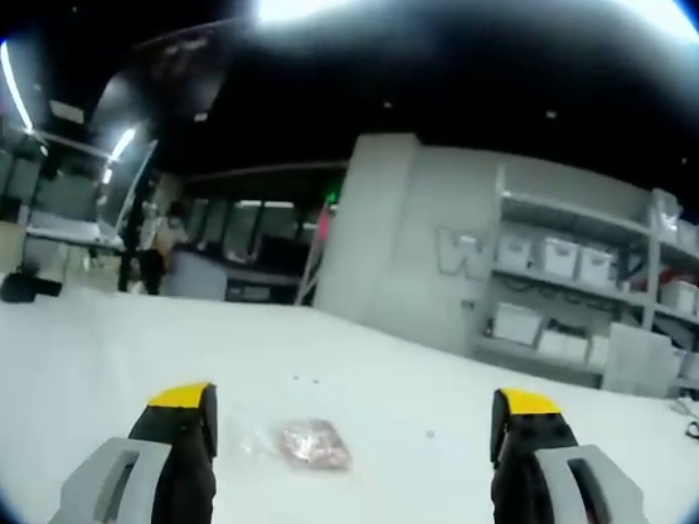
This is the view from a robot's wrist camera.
The z-distance from the camera to the resealable bag @ (311, 444) is 0.23 meters.
The camera sees the spot at (430, 336) at a depth of 2.50 meters.
In this image, the spot at (557, 343) is behind the spot at (399, 485) by roughly 1.45 meters.
As far as I can tell, the spot at (533, 364) is 1.91 meters from the camera.
